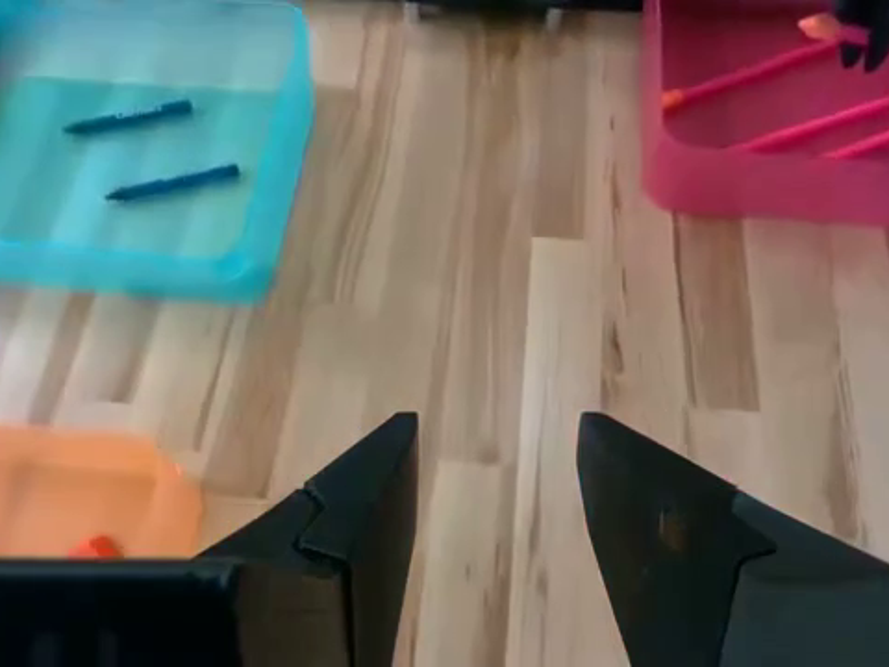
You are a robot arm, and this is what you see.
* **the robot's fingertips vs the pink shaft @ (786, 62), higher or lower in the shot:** Lower.
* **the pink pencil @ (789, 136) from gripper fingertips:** 0.384 m.
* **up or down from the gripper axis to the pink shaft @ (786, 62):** Up.
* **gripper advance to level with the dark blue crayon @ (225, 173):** 0.314 m.
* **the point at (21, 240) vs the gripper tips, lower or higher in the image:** Higher.
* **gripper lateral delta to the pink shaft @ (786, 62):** 0.220 m to the right.
